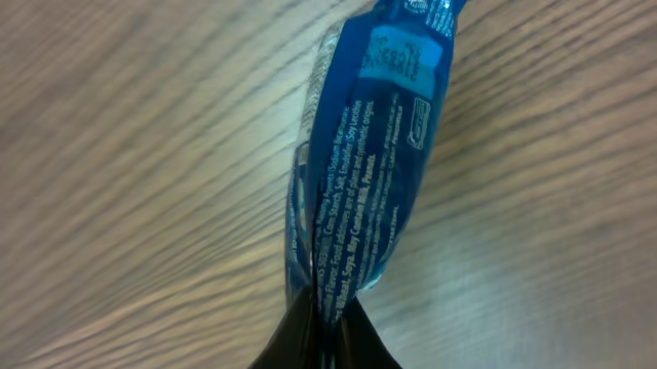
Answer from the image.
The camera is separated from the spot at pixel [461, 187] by 6.1 in.
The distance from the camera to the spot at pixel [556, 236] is 6.2 in.
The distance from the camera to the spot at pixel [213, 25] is 5.9 in.
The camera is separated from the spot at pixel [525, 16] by 5.3 in.
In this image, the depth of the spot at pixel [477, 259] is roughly 6.4 in.
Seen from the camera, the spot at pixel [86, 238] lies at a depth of 7.3 in.
